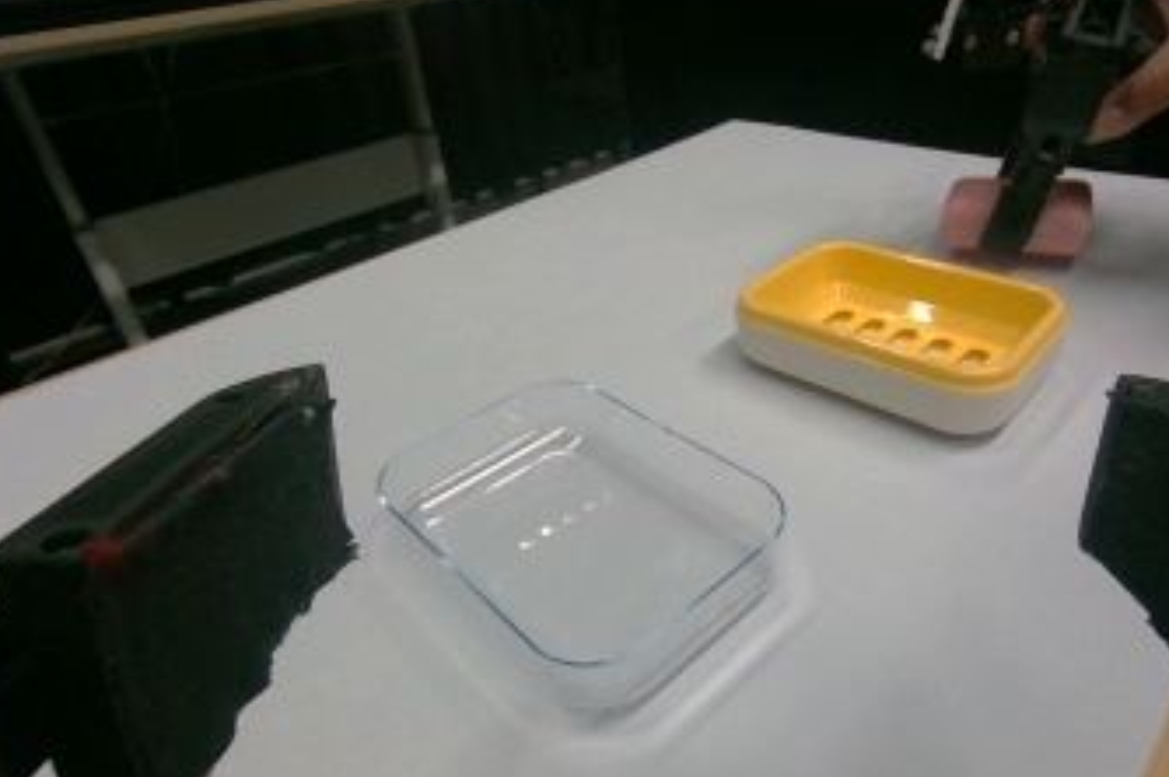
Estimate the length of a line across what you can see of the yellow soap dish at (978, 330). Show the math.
True size ~ 13.0 cm
Edges: (740, 298), (1043, 370)
Size in the image = sqrt((1043 - 740)**2 + (370 - 298)**2) = 311 px
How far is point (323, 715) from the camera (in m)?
0.22
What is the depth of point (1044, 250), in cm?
42.2
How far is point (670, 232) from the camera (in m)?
0.54
